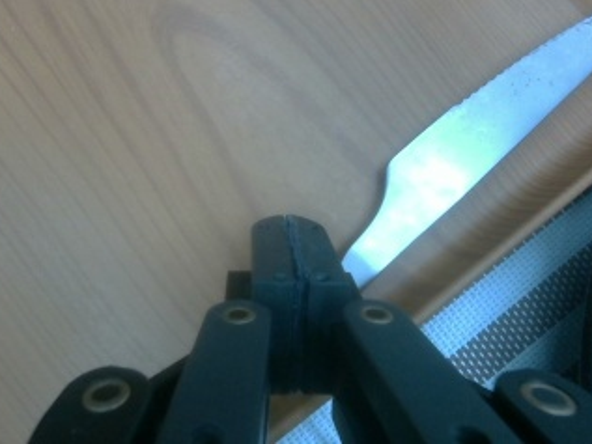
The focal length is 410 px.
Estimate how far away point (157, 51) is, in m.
0.126
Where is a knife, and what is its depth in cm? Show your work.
Position in the image: (477, 137)
Edges: (464, 100), (509, 149)
Apparent size = √((509 - 464)² + (149 - 100)²) = 67 px
True size ≈ 1.9 cm
Depth = focal length × true size / apparent size = 410 × 1.9 / 67 = 11.6 cm
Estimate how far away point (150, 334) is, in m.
0.116
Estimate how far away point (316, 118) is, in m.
0.123
